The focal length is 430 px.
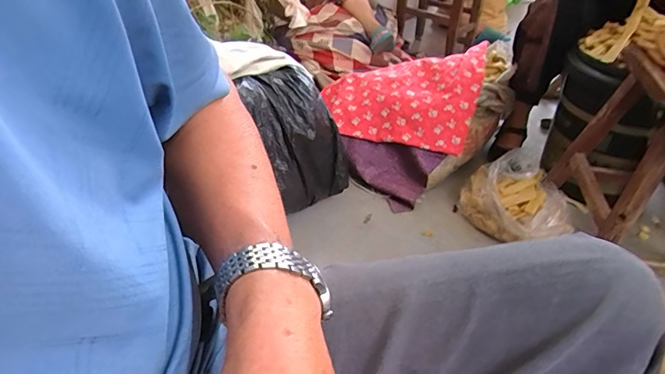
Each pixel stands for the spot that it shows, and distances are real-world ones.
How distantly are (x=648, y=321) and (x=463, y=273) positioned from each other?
134 mm

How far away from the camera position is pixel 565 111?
114.2cm

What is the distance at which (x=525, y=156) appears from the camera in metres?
1.139

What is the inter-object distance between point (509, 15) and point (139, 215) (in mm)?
2439

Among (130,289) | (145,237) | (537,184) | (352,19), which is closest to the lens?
(130,289)

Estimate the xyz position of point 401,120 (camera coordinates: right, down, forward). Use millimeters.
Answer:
(183, -177, 1147)

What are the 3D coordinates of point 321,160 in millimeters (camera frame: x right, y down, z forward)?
(-27, -65, 1058)

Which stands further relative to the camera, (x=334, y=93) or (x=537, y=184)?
(x=334, y=93)

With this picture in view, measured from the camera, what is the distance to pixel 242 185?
27.7 cm

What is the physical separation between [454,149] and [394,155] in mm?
159

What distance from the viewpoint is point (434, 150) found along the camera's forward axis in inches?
45.05

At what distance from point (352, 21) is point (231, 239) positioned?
61.38 inches

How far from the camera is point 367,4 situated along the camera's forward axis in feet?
5.694

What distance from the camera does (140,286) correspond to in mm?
203

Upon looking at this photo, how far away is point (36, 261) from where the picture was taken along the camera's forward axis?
157 mm

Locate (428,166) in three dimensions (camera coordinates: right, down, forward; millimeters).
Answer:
(253, -53, 1134)

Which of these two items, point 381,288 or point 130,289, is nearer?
point 130,289

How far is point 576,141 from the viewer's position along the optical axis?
1.078 m

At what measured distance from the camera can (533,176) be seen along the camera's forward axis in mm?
1108

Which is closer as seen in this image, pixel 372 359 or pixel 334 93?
pixel 372 359

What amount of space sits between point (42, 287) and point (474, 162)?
1.170 m

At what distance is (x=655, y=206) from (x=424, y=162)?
2.041ft

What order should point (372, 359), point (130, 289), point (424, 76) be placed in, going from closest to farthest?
point (130, 289) < point (372, 359) < point (424, 76)
